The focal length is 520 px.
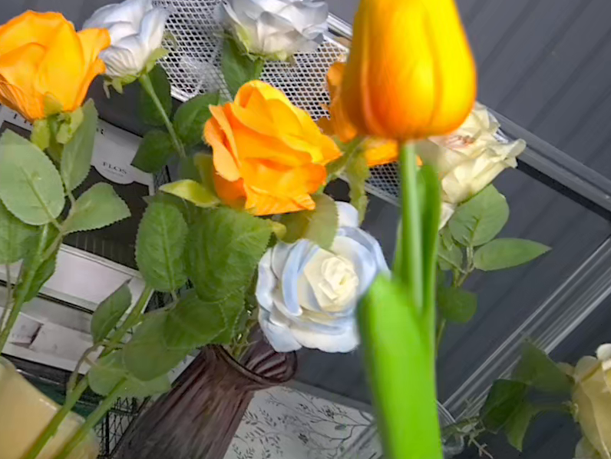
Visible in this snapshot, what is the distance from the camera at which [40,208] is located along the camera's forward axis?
0.852 ft

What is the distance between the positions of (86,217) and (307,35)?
0.21m

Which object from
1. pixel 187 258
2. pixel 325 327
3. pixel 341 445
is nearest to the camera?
pixel 187 258

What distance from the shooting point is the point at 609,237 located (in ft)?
2.94

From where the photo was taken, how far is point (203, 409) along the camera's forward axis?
491 millimetres

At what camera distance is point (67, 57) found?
255mm

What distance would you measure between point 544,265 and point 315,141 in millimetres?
720

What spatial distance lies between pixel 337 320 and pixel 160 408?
0.942ft

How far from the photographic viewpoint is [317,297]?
0.964 ft

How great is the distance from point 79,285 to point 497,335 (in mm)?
753

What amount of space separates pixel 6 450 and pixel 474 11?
0.62 meters

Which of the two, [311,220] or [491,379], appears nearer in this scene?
[311,220]

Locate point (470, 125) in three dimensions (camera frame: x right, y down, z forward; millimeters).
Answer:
(126, -80, 470)

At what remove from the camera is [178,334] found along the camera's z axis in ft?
0.87

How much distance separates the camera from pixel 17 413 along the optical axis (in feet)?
0.95

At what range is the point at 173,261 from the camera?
0.894 ft

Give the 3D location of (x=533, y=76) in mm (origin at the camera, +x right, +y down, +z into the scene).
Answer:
(257, -173, 708)

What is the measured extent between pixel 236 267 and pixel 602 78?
0.64 meters

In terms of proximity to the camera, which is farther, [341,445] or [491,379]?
[491,379]

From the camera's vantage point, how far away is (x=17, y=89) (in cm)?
25.2

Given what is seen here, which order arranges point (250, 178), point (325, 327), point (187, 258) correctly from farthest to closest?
point (325, 327) → point (187, 258) → point (250, 178)

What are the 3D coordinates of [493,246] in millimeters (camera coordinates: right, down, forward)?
(143, 11, 479)
